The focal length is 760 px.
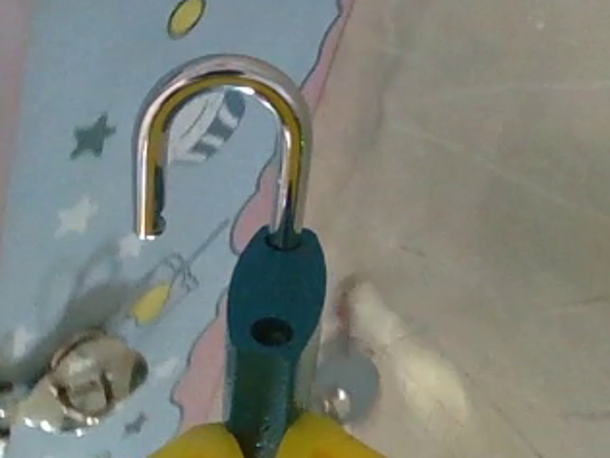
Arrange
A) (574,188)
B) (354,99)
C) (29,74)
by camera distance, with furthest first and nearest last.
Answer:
(354,99), (574,188), (29,74)

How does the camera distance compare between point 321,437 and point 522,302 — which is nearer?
point 321,437

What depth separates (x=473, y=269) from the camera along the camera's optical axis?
4.78 inches

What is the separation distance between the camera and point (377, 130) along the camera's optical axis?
12.6cm

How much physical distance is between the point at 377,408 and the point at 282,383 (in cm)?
5.6

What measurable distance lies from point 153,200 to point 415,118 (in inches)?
1.92

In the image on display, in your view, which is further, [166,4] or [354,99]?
[354,99]

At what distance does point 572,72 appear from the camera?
0.102m

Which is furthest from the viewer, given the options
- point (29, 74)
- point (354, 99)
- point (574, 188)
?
point (354, 99)

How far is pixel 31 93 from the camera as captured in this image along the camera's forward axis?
0.084m

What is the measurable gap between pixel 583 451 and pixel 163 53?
0.084 metres

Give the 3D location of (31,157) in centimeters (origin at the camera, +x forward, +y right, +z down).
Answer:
(8.9, -3.3, -0.9)

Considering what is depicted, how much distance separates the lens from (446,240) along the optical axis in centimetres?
12.3

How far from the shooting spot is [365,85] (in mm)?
125

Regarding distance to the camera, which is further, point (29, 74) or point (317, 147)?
point (317, 147)

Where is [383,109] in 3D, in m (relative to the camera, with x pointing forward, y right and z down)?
(0.124, 0.013, -0.020)

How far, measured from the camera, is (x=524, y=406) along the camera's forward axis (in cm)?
12.3

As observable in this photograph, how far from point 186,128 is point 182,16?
18 mm

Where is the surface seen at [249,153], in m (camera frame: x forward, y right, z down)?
(0.123, -0.009, -0.012)

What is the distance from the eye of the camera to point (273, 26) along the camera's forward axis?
109mm

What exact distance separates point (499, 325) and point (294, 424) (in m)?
0.043

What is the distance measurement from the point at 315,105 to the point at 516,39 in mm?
38

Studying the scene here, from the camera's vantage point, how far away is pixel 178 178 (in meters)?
0.113
